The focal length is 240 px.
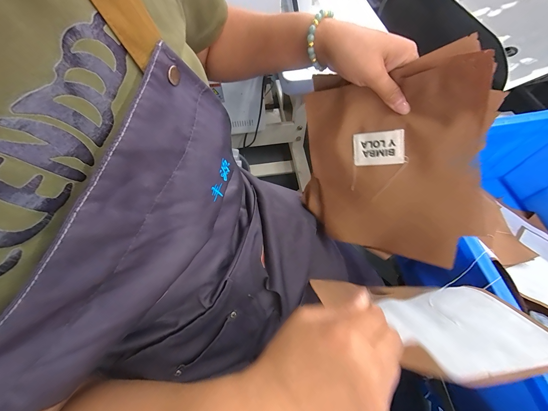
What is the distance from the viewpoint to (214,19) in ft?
0.904

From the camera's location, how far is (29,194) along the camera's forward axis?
0.128 m

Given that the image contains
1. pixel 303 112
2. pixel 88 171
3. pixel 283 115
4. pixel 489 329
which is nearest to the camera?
pixel 88 171

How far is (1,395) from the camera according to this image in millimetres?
139

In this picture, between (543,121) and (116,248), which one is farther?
(543,121)

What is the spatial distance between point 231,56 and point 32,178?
27.7 cm

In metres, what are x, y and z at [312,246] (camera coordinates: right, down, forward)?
(0.064, 0.070, 0.405)

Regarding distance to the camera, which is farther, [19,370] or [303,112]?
[303,112]

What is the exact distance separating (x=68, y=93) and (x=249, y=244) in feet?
0.768

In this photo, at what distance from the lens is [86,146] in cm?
14.6

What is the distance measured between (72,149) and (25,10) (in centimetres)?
6.7

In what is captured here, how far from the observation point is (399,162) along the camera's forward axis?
292mm

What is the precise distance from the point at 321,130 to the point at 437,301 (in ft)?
0.838

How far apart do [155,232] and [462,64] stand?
11.63 inches

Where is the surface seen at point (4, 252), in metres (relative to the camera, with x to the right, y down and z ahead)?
(-0.143, 0.025, 0.127)

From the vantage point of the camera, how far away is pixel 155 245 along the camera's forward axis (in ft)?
0.599

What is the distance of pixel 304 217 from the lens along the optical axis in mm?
409

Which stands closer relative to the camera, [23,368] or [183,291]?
[23,368]

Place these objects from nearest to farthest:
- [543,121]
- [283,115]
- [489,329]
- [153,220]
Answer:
[153,220], [489,329], [543,121], [283,115]

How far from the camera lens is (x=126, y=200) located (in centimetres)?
15.3

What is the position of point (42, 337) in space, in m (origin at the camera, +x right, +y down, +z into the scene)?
(-0.141, 0.080, 0.145)

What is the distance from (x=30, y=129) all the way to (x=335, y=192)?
331mm

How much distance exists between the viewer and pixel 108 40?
0.463 feet
